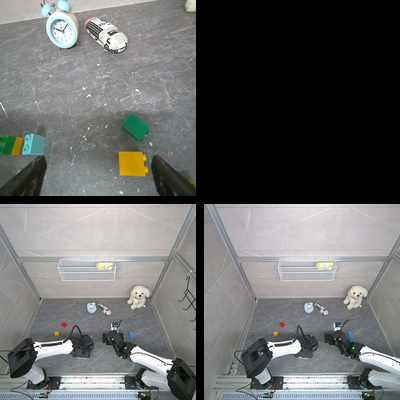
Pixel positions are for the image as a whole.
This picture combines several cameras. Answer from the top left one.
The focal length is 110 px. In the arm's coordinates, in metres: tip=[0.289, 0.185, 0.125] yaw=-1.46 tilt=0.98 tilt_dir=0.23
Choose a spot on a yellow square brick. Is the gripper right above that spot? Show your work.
Yellow square brick: at (132, 163)
Spot straight below the gripper: (111, 162)
Offset right in the picture ≈ 0.034 m
Offset up in the picture ≈ -0.002 m
Picture right, in the arm's axes = (cos(yaw), sin(yaw)) = (cos(-1.46), sin(-1.46)) = (0.111, -0.994)
Picture up, in the arm's axes = (-sin(yaw), cos(yaw)) = (0.994, 0.111)
Move = offset right · picture right + offset up · picture up = 0.034 · (0.111, -0.994) + (-0.002) · (0.994, 0.111) = (0.002, -0.034) m
New position = tip + move = (0.289, 0.185) + (0.002, -0.034) = (0.291, 0.151) m
Distance to move = √(0.002² + (-0.034)²) = 0.034 m
Lined up (within 0.02 m)? 0.034 ≥ 0.02, so no
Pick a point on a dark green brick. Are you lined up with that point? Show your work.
Dark green brick: at (135, 126)
Spot straight below the gripper: (111, 162)
Offset right in the picture ≈ 0.047 m
Offset up in the picture ≈ 0.054 m
Picture right, in the arm's axes = (cos(yaw), sin(yaw)) = (cos(-1.46), sin(-1.46)) = (0.111, -0.994)
Picture up, in the arm's axes = (-sin(yaw), cos(yaw)) = (0.994, 0.111)
Move = offset right · picture right + offset up · picture up = 0.047 · (0.111, -0.994) + 0.054 · (0.994, 0.111) = (0.059, -0.041) m
New position = tip + move = (0.289, 0.185) + (0.059, -0.041) = (0.348, 0.144) m
Distance to move = √(0.059² + (-0.041)²) = 0.072 m
Lined up (within 0.02 m)? 0.072 ≥ 0.02, so no
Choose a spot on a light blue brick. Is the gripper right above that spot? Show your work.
Light blue brick: at (34, 144)
Spot straight below the gripper: (111, 162)
Offset right in the picture ≈ -0.135 m
Offset up in the picture ≈ 0.025 m
Picture right, in the arm's axes = (cos(yaw), sin(yaw)) = (cos(-1.46), sin(-1.46)) = (0.111, -0.994)
Picture up, in the arm's axes = (-sin(yaw), cos(yaw)) = (0.994, 0.111)
Move = offset right · picture right + offset up · picture up = -0.135 · (0.111, -0.994) + 0.025 · (0.994, 0.111) = (0.010, 0.137) m
New position = tip + move = (0.289, 0.185) + (0.010, 0.137) = (0.299, 0.322) m
Distance to move = √(0.010² + 0.137²) = 0.137 m
Lined up (within 0.02 m)? 0.137 ≥ 0.02, so no
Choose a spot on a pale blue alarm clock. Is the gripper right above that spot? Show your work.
Pale blue alarm clock: at (62, 28)
Spot straight below the gripper: (111, 162)
Offset right in the picture ≈ -0.116 m
Offset up in the picture ≈ 0.296 m
Picture right, in the arm's axes = (cos(yaw), sin(yaw)) = (cos(-1.46), sin(-1.46)) = (0.111, -0.994)
Picture up, in the arm's axes = (-sin(yaw), cos(yaw)) = (0.994, 0.111)
Move = offset right · picture right + offset up · picture up = -0.116 · (0.111, -0.994) + 0.296 · (0.994, 0.111) = (0.281, 0.148) m
New position = tip + move = (0.289, 0.185) + (0.281, 0.148) = (0.570, 0.333) m
Distance to move = √(0.281² + 0.148²) = 0.318 m
Lined up (within 0.02 m)? 0.318 ≥ 0.02, so no
